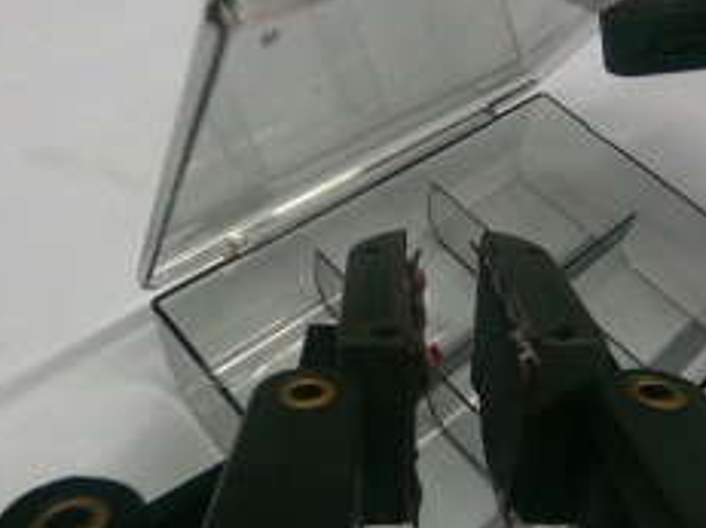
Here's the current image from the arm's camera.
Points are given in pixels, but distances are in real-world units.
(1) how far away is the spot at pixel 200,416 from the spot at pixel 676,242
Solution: 192 millimeters
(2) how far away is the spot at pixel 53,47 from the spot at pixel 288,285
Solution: 188 millimeters
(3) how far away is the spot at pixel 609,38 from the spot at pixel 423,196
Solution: 89 millimeters
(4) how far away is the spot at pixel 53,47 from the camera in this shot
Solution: 328 millimeters
